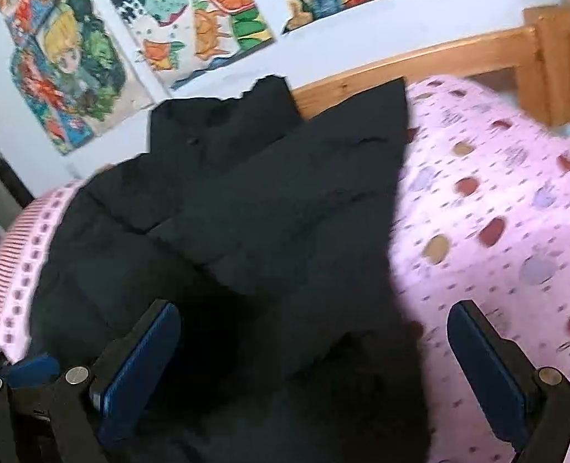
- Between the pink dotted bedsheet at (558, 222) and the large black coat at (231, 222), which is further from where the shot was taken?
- The large black coat.
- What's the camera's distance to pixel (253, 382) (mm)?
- Roughly 177 millimeters.
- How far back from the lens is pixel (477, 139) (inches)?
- Roughly 8.6 inches.
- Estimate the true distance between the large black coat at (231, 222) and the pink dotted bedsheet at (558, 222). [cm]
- Roughly 24.4 centimeters.
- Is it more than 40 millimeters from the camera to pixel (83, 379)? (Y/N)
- Y.
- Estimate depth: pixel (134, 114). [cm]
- Roughly 70.7 centimeters.
